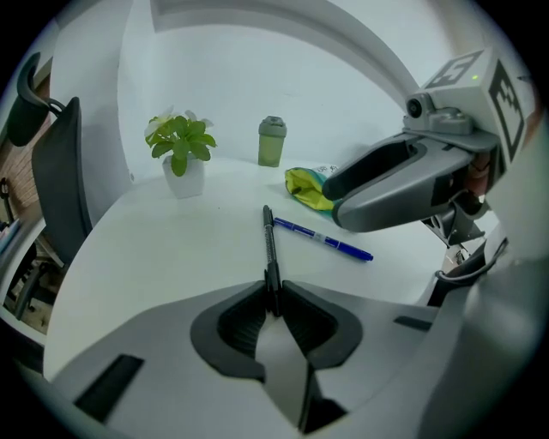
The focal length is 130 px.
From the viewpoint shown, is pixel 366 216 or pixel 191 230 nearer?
pixel 366 216

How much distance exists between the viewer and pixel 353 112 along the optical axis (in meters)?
0.534

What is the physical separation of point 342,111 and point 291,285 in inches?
32.77

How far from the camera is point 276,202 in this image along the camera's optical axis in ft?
0.762

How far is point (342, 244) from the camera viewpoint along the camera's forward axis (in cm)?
15.3

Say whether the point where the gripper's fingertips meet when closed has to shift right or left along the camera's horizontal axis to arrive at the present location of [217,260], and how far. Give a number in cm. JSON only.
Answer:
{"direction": "left", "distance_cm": 6.7}

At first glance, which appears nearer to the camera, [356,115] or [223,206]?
[223,206]

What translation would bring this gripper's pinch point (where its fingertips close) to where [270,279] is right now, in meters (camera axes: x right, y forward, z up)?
(-0.011, 0.007, -0.004)

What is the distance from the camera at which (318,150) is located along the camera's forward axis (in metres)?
0.640

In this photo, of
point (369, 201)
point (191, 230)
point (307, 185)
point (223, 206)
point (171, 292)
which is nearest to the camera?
point (369, 201)

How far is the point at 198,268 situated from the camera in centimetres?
11.4

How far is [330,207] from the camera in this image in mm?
212

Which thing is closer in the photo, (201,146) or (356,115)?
(201,146)

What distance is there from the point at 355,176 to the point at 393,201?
2.43 inches

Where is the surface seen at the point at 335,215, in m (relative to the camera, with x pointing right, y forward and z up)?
(0.044, 0.086, 0.002)

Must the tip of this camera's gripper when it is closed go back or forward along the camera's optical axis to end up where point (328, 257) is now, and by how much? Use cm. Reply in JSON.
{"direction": "forward", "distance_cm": 3.7}

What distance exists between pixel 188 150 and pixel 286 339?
228 mm

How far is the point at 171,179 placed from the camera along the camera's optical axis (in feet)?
0.558

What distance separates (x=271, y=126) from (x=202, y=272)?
15.10 inches

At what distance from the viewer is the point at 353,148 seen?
26.84 inches

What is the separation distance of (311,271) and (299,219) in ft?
0.292

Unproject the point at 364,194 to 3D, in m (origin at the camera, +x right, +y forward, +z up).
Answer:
(0.055, 0.069, 0.015)

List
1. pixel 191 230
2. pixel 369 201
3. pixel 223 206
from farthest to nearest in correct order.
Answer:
pixel 223 206, pixel 191 230, pixel 369 201

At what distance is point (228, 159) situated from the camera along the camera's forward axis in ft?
1.450

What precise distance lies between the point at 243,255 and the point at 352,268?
12.9 centimetres

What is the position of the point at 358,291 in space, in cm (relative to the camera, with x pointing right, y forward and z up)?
(9.1, 11.4, -7.9)

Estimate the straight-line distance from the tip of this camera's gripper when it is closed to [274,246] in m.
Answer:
0.042
